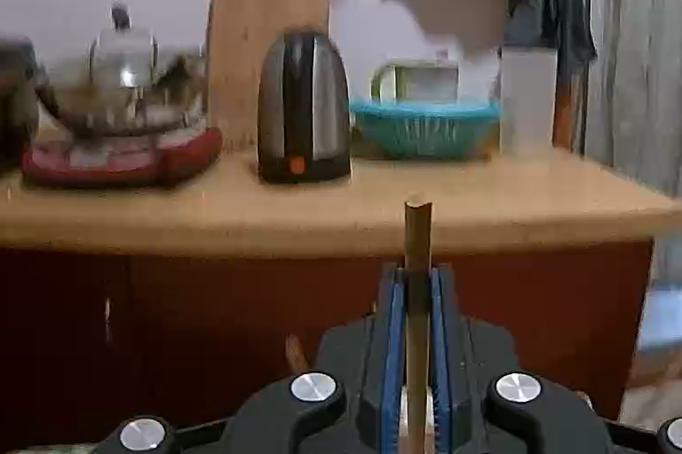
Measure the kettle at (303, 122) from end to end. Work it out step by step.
Actual size ≈ 22.2 cm
Endpoints: (303, 29), (303, 181)
Size in the image = 181 − 29 = 152 px
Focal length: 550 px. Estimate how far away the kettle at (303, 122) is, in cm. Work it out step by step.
Distance = focal length × actual size ÷ size in the image = 550 × 22.2 ÷ 152 = 80.3 cm
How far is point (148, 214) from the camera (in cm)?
64.1
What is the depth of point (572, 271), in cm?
72.5
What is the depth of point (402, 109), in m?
0.933
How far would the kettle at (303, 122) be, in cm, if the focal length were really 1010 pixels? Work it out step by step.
Distance = focal length × actual size ÷ size in the image = 1010 × 22.2 ÷ 152 = 147.5 cm
